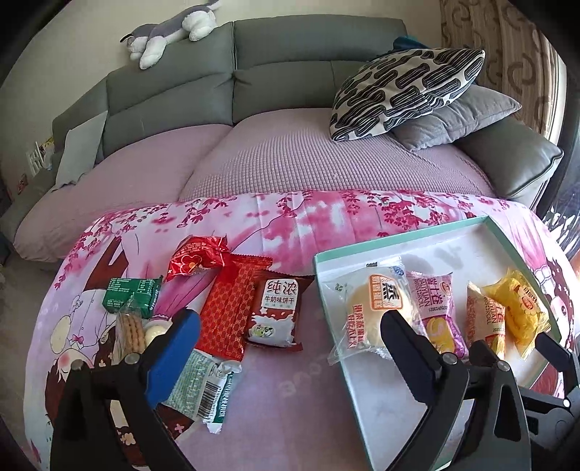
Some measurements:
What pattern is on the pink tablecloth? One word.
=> Floral
Measured from the camera, is the teal-rimmed white tray near column 399, row 243 farther than the purple roll packet near column 433, row 311? Reply YES or NO.
=> YES
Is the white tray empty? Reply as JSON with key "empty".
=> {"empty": false}
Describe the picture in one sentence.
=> Black gripper arms reach over a table with a pink floral cloth, where wrapped snacks lie loose and in a white tray, with a grey sofa behind.
